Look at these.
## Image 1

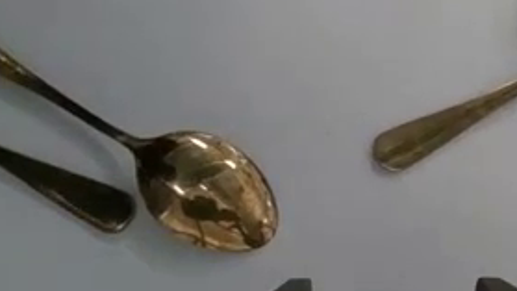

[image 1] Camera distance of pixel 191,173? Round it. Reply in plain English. I'd estimate 23 cm.
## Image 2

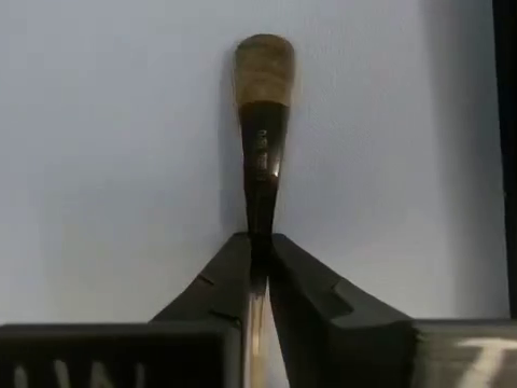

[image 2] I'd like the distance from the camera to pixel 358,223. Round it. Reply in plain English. 11 cm.
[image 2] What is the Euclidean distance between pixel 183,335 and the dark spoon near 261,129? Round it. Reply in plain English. approx 7 cm
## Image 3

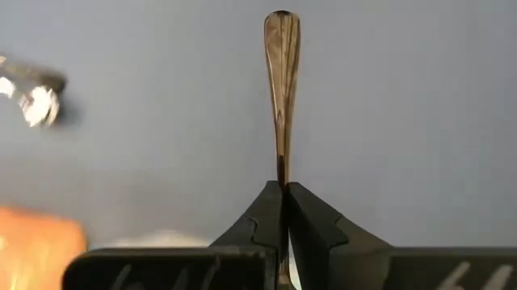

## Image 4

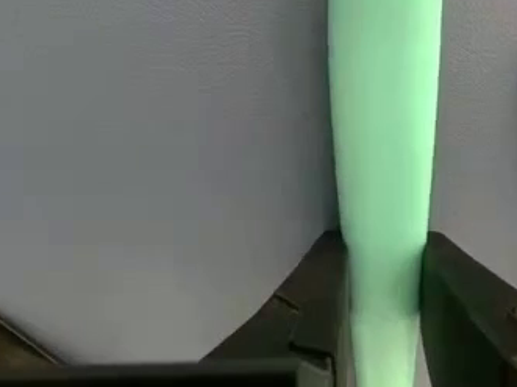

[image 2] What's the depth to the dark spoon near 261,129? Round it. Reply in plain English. Approximately 10 cm.
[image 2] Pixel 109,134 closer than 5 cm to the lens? No
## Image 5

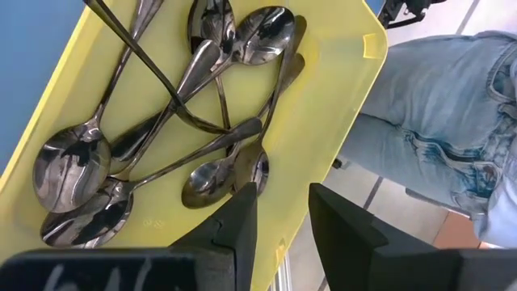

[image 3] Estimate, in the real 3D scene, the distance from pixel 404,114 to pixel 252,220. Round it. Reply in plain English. Estimated: 18 cm.
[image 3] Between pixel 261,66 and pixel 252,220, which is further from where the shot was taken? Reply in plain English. Pixel 261,66 is the more distant one.
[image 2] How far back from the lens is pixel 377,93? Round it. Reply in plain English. Depth: 10 cm.
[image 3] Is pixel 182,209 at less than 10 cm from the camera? No
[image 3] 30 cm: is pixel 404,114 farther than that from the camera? No
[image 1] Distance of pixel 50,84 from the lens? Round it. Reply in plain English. 26 cm or so.
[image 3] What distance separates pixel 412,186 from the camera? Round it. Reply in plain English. 20 cm, roughly.
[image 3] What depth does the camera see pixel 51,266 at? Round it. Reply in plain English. Around 19 cm.
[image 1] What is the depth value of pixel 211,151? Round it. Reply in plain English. I'd estimate 23 cm.
